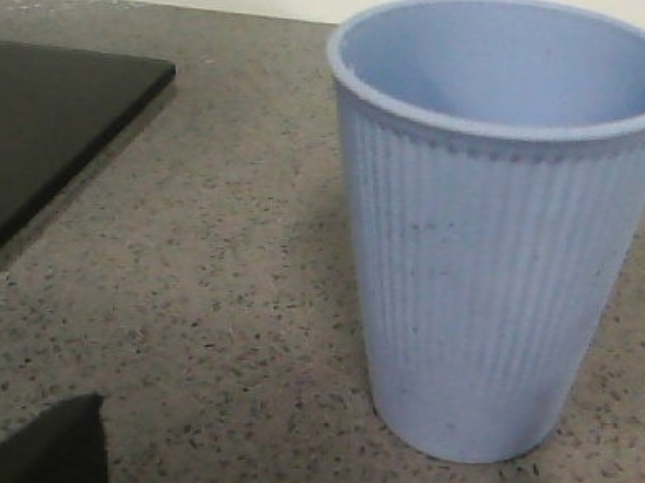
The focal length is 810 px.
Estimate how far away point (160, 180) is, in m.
0.338
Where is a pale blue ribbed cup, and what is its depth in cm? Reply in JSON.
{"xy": [436, 92], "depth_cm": 21.9}
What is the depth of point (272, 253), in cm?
29.8
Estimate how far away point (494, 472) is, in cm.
21.9
